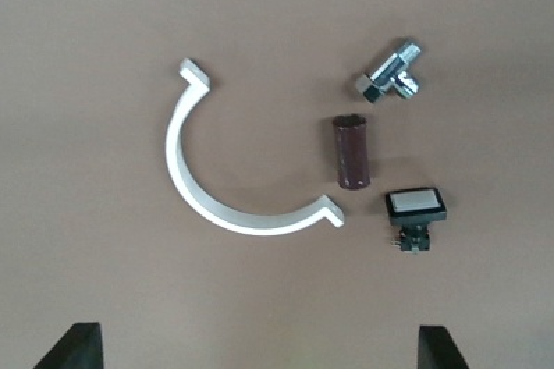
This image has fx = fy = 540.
For the silver fitting versus the white curved bracket in the camera frame, the vertical direction is up.
To bring the silver fitting to the horizontal middle of the image, push it to the left.
On the horizontal axis of the image, the white curved bracket is positioned relative to the gripper on the left.
